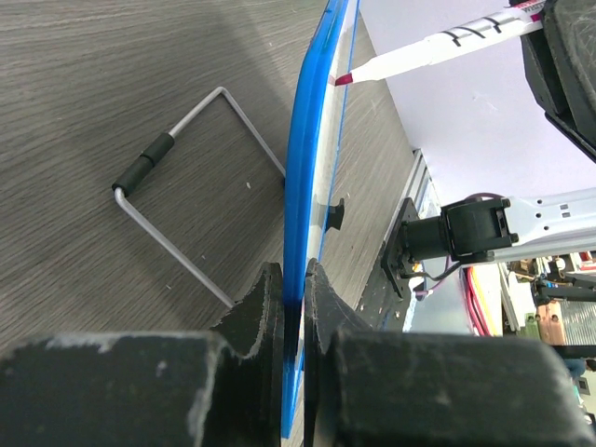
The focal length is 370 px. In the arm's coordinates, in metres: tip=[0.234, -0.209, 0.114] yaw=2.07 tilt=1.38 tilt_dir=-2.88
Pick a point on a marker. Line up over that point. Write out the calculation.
Marker: at (518, 20)
Going straight down, the gripper lands at: (147, 299)
Error right in the picture ≈ 0.006 m
Error up in the picture ≈ 0.075 m
Picture right, in the arm's axes = (cos(yaw), sin(yaw)) = (cos(2.07), sin(2.07)) = (-0.479, 0.878)
Picture up, in the arm's axes = (-sin(yaw), cos(yaw)) = (-0.878, -0.479)
Move = error right · picture right + error up · picture up = 0.006 · (-0.479, 0.878) + 0.075 · (-0.878, -0.479) = (-0.069, -0.031) m
Target = tip + move = (0.234, -0.209) + (-0.069, -0.031) = (0.165, -0.240) m
Distance to move = √((-0.069)² + (-0.031)²) = 0.076 m
Lined up before moving (within 0.02 m)? 0.076 ≥ 0.02, so no
